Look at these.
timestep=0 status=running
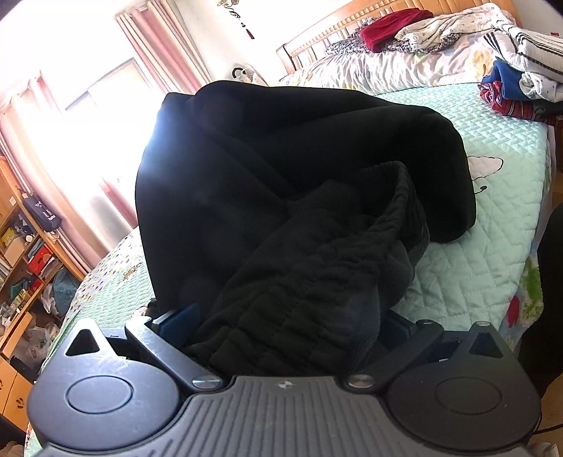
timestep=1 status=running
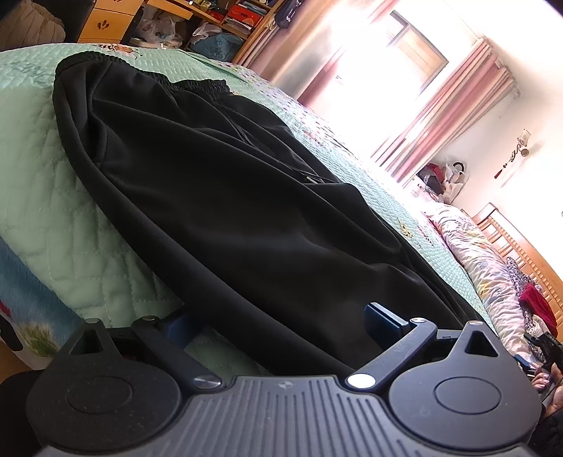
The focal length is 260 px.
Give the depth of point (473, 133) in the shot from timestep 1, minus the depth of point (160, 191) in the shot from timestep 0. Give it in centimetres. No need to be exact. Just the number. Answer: 197
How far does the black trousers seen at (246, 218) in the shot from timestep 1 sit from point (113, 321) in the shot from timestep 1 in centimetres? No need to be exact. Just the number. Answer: 11
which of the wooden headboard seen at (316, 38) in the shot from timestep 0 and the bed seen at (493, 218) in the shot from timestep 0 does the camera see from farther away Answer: wooden headboard
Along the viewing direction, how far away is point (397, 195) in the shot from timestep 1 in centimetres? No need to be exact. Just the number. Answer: 120
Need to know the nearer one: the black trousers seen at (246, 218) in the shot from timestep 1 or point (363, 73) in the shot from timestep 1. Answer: black trousers seen at (246, 218) in the shot from timestep 1
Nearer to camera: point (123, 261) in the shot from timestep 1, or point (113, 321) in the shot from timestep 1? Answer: point (113, 321) in the shot from timestep 1
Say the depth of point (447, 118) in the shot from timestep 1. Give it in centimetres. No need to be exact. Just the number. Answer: 207
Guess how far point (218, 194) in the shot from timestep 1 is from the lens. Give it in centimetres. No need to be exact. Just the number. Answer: 18
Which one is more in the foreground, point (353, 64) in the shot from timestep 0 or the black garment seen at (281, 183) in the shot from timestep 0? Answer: black garment seen at (281, 183) in the shot from timestep 0
